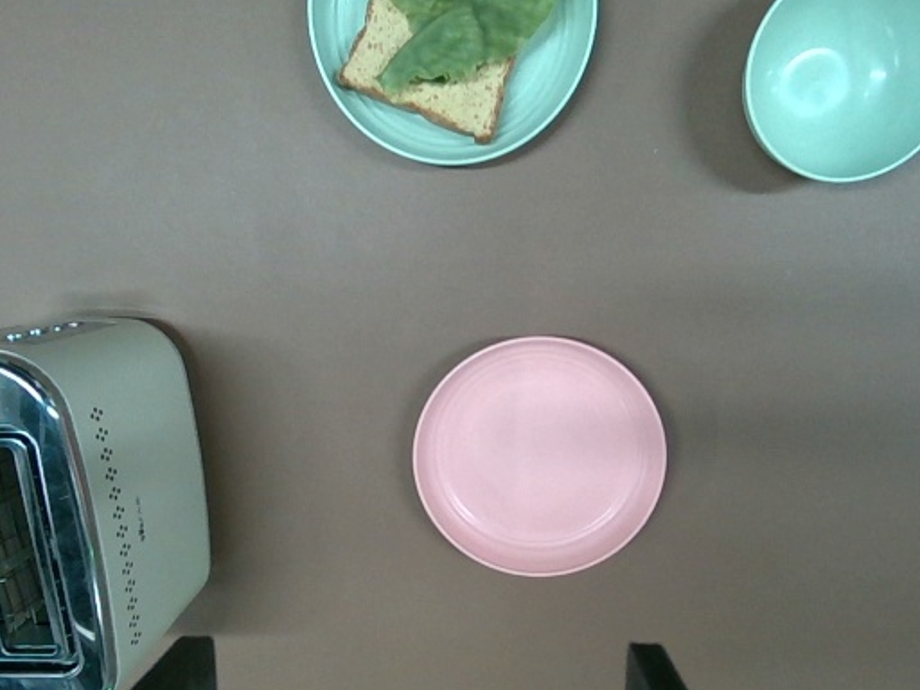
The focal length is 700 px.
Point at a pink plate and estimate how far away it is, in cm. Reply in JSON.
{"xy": [541, 446], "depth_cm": 56.8}
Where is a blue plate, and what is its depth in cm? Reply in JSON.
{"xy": [554, 60], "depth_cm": 48.9}
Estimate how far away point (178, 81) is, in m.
0.517
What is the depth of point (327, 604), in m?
0.620
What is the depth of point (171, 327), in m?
0.564
